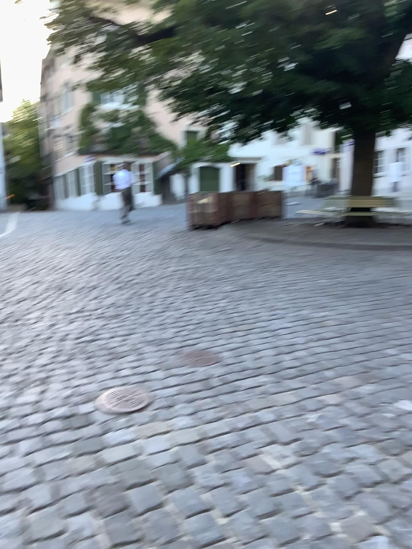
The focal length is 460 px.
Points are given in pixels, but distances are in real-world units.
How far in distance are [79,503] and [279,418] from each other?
3.68ft

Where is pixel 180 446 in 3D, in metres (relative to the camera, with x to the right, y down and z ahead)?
(-0.12, 0.87, 2.24)

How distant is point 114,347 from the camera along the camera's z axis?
361 cm

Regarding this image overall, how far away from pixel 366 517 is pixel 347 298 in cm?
334

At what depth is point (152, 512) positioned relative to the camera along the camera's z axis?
1.78m

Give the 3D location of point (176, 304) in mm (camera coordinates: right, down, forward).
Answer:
(-306, 379, 4805)

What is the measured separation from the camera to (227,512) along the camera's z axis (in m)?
1.78

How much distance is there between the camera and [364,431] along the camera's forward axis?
7.68 ft

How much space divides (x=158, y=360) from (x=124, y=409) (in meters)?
0.77

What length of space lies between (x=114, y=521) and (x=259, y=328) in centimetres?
244

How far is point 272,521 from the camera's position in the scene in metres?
1.74

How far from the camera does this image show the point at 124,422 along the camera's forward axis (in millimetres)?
2461

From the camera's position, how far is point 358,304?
466 centimetres

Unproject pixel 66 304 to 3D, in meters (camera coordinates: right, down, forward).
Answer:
(-1.47, 0.38, 4.84)

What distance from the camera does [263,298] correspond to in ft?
16.2

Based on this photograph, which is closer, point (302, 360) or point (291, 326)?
point (302, 360)

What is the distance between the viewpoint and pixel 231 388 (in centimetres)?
286

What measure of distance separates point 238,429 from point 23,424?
1.15 metres

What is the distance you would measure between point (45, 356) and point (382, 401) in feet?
7.75
